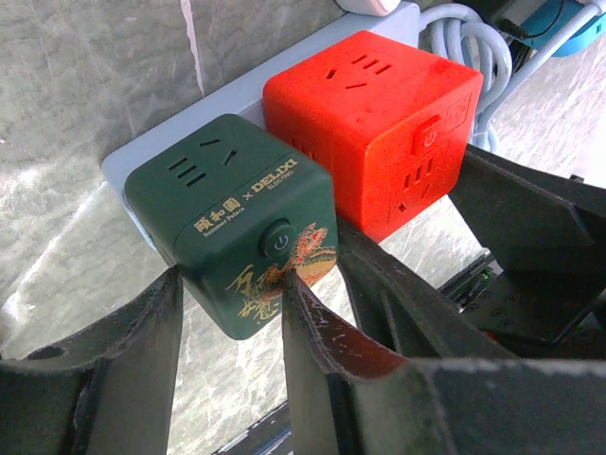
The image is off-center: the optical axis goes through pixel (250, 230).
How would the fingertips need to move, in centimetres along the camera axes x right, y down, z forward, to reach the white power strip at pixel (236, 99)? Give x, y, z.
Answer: (0.0, -7.4, 2.6)
